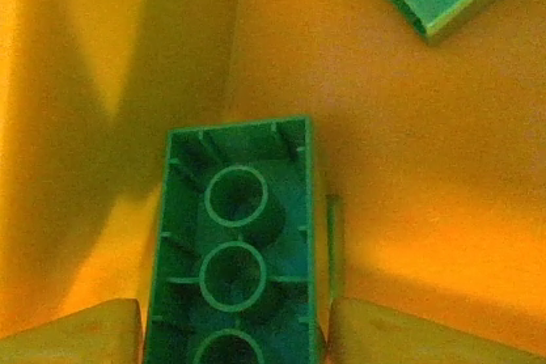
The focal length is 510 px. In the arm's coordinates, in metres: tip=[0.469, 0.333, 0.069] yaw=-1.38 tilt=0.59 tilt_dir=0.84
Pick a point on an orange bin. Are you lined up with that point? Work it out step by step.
Orange bin: pixel (108, 12)
Spot straight below the gripper: (234, 325)
Error right in the picture: about -0.020 m
Error up in the picture: about 0.057 m
Picture right, in the arm's axes = (cos(yaw), sin(yaw)) = (cos(-1.38), sin(-1.38)) = (0.190, -0.982)
Picture up, in the arm's axes = (-sin(yaw), cos(yaw)) = (0.982, 0.190)
Move = error right * picture right + error up * picture up = -0.020 * (0.190, -0.982) + 0.057 * (0.982, 0.190) = (0.052, 0.030) m
New position = tip + move = (0.469, 0.333) + (0.052, 0.030) = (0.521, 0.363) m
Distance to move = sqrt(0.052^2 + 0.030^2) = 0.060 m
Lined up (within 0.02 m)? 0.060 >= 0.02, so no
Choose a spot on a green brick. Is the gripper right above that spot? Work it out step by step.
Green brick: pixel (232, 208)
Spot straight below the gripper: (234, 325)
Error right in the picture: about -0.004 m
Error up in the picture: about 0.019 m
Picture right, in the arm's axes = (cos(yaw), sin(yaw)) = (cos(-1.38), sin(-1.38)) = (0.190, -0.982)
Picture up, in the arm's axes = (-sin(yaw), cos(yaw)) = (0.982, 0.190)
Move = error right * picture right + error up * picture up = -0.004 * (0.190, -0.982) + 0.019 * (0.982, 0.190) = (0.018, 0.008) m
New position = tip + move = (0.469, 0.333) + (0.018, 0.008) = (0.487, 0.341) m
Distance to move = sqrt(0.018^2 + 0.008^2) = 0.01970 m
Lined up (within 0.02 m)? 0.01970 < 0.02, so yes
